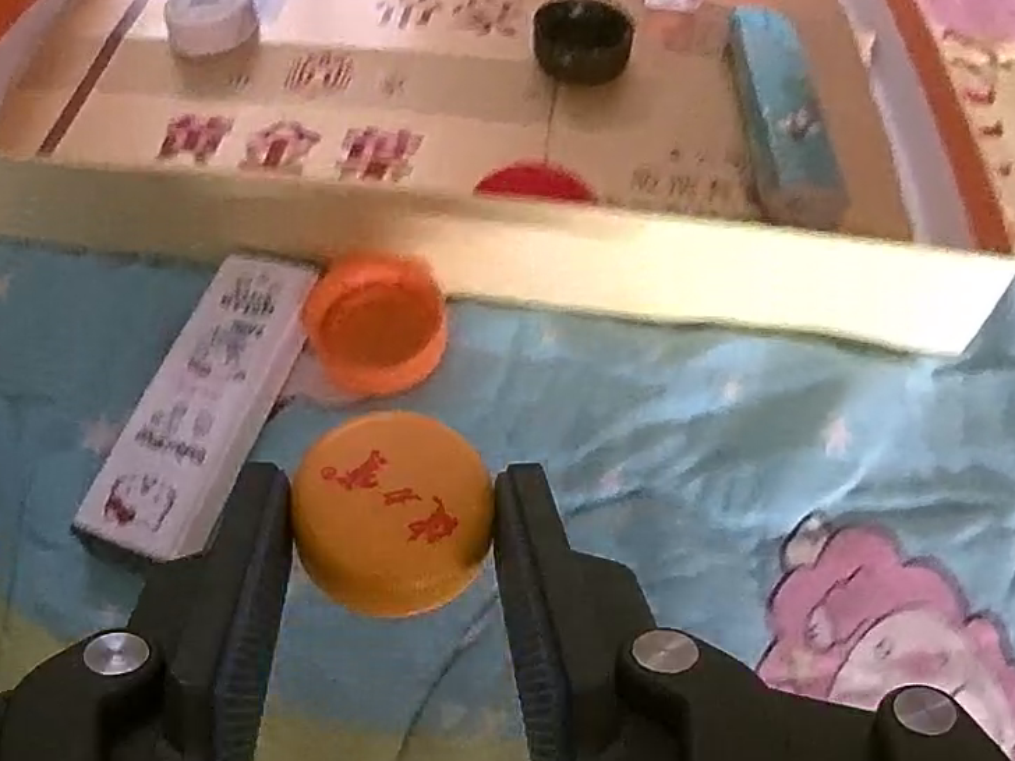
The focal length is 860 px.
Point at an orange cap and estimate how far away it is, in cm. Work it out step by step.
Pixel: (395, 496)
Opposite edges: (391, 411), (391, 616)
Size in the image = 616 - 411 = 205 px
Actual size ≈ 3.0 cm
Depth = focal length · actual size / size in the image = 860 · 3.0 / 205 = 12.6 cm
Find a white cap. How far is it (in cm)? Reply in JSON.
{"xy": [208, 18], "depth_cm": 25.9}
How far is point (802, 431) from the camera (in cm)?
16.5
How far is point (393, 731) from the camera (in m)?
0.14
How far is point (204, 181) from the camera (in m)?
0.19
